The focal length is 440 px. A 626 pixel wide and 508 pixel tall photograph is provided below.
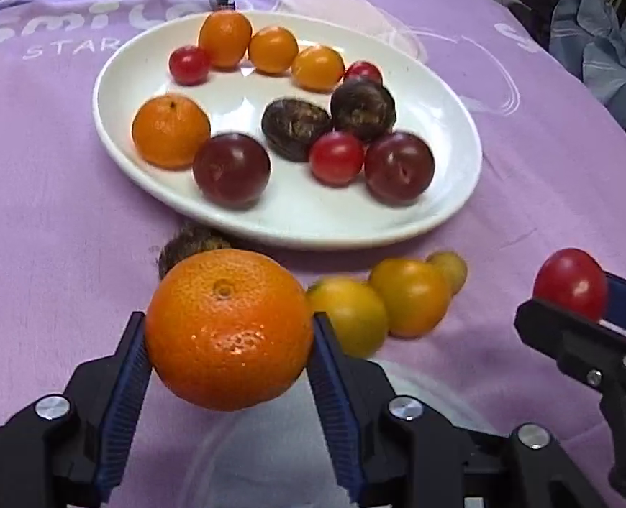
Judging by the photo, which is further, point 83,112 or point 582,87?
point 582,87

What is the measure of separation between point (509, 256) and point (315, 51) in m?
0.198

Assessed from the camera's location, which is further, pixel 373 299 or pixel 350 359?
pixel 373 299

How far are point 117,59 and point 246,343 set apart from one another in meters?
0.245

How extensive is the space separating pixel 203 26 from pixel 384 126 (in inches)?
6.32

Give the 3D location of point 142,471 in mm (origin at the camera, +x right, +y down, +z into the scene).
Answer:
(-64, 89, 152)

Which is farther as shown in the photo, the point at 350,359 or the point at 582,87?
the point at 582,87

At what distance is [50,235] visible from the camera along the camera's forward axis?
7.97 inches

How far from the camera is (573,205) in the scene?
0.313 m

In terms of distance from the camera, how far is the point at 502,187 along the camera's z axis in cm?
30.9

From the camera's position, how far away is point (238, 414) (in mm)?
177

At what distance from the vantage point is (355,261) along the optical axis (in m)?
0.238

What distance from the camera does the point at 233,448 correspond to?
0.168m

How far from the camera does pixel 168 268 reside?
0.193m

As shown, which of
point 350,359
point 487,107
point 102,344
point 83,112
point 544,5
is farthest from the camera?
point 544,5

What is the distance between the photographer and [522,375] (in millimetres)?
217

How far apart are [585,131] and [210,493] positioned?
0.460m

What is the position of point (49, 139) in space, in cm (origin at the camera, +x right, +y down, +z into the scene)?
(-16.7, -7.2, 24.0)

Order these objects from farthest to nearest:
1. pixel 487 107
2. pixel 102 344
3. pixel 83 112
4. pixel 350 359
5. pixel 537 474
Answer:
1. pixel 487 107
2. pixel 83 112
3. pixel 102 344
4. pixel 350 359
5. pixel 537 474

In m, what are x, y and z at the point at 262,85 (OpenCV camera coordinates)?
(-0.035, -0.127, 0.315)

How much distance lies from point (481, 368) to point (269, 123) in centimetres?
18.1

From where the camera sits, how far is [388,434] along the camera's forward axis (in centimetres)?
8.0

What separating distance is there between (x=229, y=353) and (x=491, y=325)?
0.182 metres
